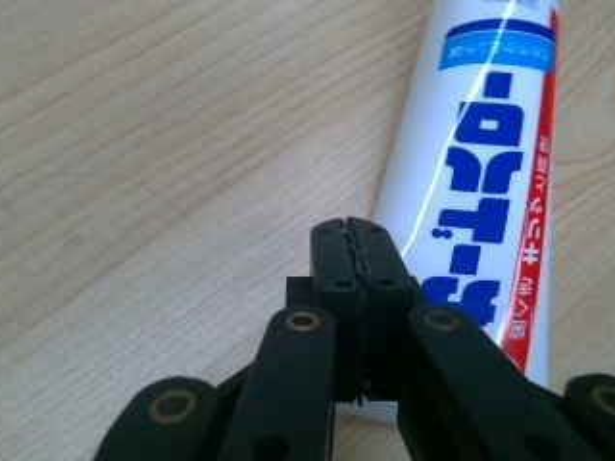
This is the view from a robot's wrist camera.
Query: depth check: the surface at (306, 60) beyond the white blue-lettered toothpaste tube located at (481, 181)? (yes/no)
Result: Yes.
Query: depth check: the surface at (383, 81) beyond the surface at (102, 233)? (yes/no)
Result: Yes.
Query: depth check: the surface at (95, 383) beyond the surface at (579, 104)? (yes/no)
Result: No.
Query: Depth reading at the surface at (343, 206) in centimetres? Digits only.
Result: 13.6
Query: I want to know how far the surface at (369, 112) is from the camera. I need it in centimetres. Digits only.
Result: 14.9
Query: Next, the distance between the surface at (343, 206) and the white blue-lettered toothpaste tube located at (481, 181). I need it in centimetres. Digits only.
Result: 4.2
